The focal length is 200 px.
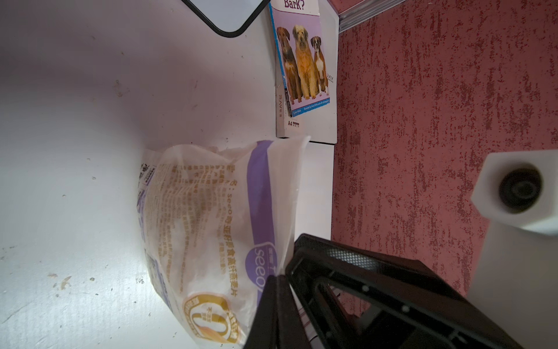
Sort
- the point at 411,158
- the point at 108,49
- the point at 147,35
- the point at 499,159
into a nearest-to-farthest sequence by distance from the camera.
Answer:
the point at 499,159, the point at 108,49, the point at 147,35, the point at 411,158

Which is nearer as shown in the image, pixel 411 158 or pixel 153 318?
pixel 153 318

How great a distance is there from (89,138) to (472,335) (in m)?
0.287

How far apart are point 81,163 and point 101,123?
0.040 meters

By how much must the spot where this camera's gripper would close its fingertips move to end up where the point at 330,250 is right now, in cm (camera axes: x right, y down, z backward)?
(3.1, -1.0, -1.6)

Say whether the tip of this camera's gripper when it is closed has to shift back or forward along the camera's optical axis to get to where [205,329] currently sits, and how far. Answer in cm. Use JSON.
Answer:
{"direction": "forward", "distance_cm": 2.3}

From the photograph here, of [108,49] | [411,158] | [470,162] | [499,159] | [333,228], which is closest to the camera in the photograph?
[499,159]

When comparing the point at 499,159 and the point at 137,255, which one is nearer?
the point at 499,159

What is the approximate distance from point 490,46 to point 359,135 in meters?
0.294

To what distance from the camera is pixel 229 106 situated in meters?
0.298

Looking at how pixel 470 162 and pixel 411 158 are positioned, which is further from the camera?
pixel 411 158

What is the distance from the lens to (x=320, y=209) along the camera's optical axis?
19.68 inches

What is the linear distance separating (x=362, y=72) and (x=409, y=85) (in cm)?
13.4

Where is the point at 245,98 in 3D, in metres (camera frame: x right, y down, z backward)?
(-0.051, -0.114, -0.319)

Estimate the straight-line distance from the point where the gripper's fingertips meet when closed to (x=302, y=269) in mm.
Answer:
14

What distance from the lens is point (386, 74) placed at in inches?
20.65

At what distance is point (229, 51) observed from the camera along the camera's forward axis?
0.969 feet

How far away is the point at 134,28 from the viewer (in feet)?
0.689

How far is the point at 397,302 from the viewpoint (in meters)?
0.080

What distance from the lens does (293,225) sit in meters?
0.099

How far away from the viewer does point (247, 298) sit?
107mm

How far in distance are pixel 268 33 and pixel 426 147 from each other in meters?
0.423

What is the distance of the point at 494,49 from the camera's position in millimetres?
391

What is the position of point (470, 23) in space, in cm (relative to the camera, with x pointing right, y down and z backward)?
(41.3, -30.0, -41.8)

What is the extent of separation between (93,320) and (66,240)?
0.260ft

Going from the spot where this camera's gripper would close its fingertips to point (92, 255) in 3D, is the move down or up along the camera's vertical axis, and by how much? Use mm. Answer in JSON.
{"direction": "down", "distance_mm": 24}

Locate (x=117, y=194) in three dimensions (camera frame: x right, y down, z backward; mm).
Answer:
(-165, 20, -203)
